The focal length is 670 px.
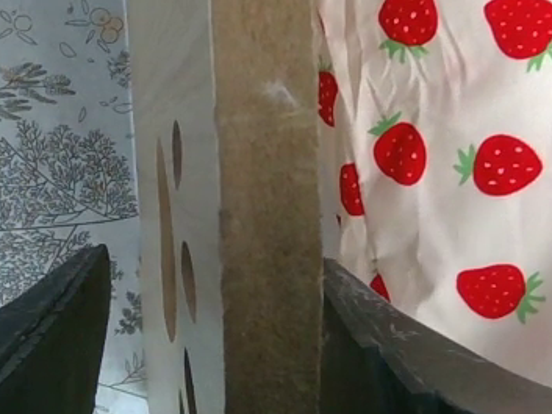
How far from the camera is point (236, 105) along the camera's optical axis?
7.8 cm

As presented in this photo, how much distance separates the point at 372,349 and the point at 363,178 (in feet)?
0.356

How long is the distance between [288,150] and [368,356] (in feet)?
0.099

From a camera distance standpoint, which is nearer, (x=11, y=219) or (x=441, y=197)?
(x=441, y=197)

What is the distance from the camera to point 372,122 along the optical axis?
0.632ft

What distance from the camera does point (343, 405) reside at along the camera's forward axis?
106mm

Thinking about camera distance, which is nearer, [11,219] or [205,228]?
[205,228]

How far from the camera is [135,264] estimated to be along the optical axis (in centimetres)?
33.1

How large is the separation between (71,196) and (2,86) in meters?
0.062

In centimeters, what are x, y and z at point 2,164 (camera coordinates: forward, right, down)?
(31.1, -13.2, -2.0)

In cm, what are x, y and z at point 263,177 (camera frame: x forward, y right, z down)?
(8.0, -0.2, -0.4)

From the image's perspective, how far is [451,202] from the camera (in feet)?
0.610

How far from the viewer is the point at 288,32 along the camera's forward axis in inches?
3.09

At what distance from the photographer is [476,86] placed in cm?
18.1

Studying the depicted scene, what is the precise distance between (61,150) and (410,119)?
0.192m

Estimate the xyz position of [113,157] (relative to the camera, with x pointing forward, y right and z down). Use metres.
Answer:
(0.324, -0.080, -0.025)

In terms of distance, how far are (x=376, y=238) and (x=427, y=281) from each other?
1.9 centimetres

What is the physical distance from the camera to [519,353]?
0.190 metres

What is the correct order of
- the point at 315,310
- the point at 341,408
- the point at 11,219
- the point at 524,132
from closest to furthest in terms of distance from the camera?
the point at 315,310 → the point at 341,408 → the point at 524,132 → the point at 11,219

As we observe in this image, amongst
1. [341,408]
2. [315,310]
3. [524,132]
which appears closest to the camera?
[315,310]

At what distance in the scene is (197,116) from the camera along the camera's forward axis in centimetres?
9.0

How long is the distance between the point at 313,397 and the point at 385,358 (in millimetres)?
11

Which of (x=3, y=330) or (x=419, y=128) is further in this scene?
(x=419, y=128)
